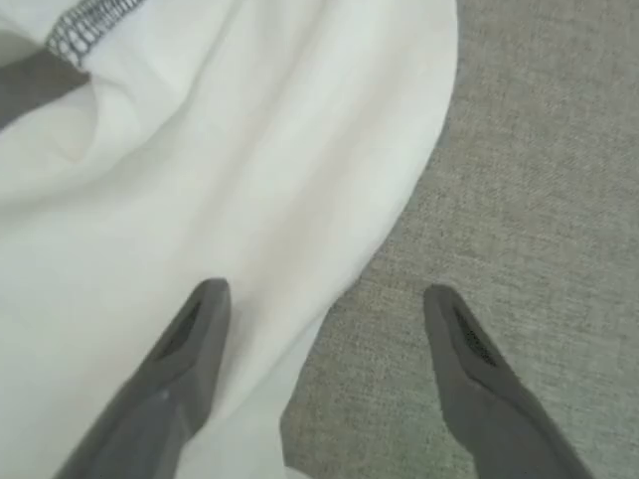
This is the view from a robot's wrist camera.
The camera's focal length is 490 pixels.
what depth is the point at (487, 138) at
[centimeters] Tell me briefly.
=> Relative to the camera, the point at (487, 138) sits at a depth of 13.7cm.
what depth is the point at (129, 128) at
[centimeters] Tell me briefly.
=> Relative to the camera, the point at (129, 128) sits at a depth of 11.4cm.
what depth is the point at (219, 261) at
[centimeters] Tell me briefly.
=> Relative to the camera, the point at (219, 261) sits at a depth of 11.6cm.
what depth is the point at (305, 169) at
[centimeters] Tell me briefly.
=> Relative to the camera, the point at (305, 169) sits at a depth of 11.8cm.
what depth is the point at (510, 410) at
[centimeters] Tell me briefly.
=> Relative to the camera, the point at (510, 410) sits at a depth of 7.9cm.
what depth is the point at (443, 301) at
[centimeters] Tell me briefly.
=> Relative to the camera, the point at (443, 301) sits at a depth of 10.3cm.
